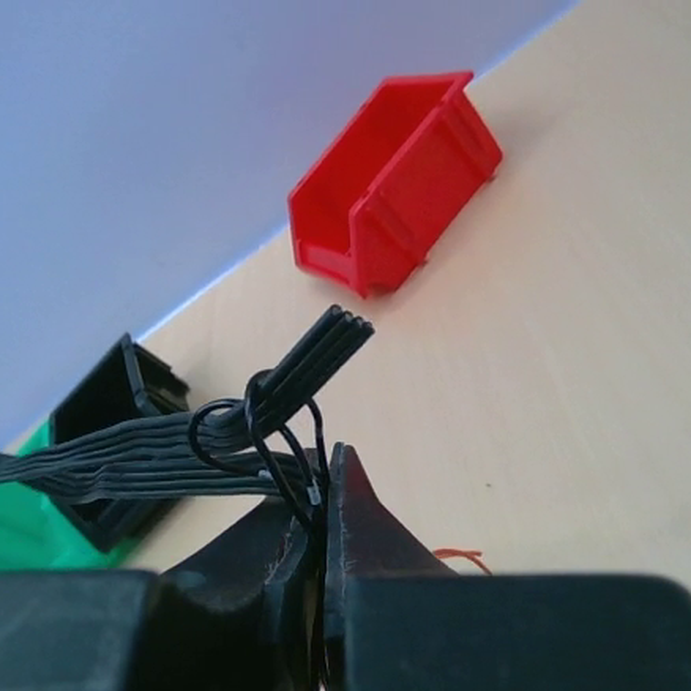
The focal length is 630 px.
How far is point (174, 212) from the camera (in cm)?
69.3
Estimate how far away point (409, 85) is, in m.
0.52
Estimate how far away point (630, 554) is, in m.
0.28
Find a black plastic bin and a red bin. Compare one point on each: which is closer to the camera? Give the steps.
Black plastic bin: at (142, 387), depth ~ 52.4 cm
Red bin: at (415, 153), depth ~ 46.0 cm
Depths: 46.0 < 52.4
Answer: red bin
